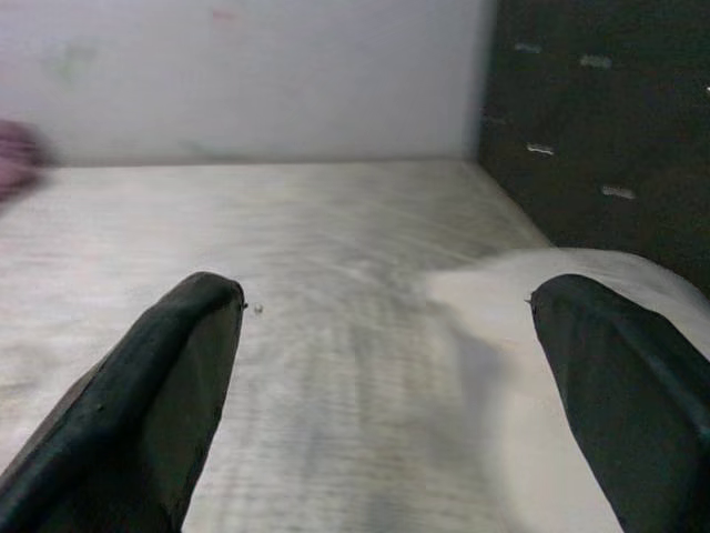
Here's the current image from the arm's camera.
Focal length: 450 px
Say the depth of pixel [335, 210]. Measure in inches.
39.7 inches.
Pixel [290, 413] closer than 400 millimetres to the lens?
No.
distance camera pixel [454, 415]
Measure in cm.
53.7 centimetres.
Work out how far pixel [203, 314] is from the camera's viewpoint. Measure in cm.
7.9 centimetres.
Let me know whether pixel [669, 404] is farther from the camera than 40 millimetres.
Yes.
